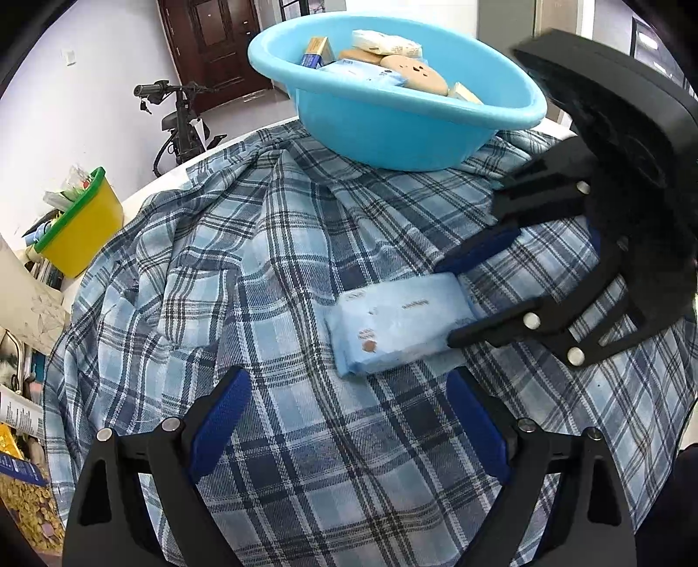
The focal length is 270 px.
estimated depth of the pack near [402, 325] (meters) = 0.138
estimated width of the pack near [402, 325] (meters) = 0.046
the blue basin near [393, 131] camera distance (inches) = 7.1
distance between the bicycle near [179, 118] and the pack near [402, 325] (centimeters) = 101.1
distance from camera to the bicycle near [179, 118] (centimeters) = 63.8
